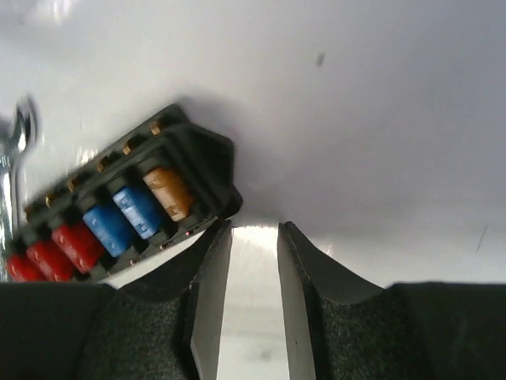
the wrench at (14,137) depth value (inches) = 6.0
the tiny amber fuse at (165,183) sideways correction (inches) = 1.2 to the left
the wrench at (14,137) sideways distance from gripper (inches) = 4.3 to the left
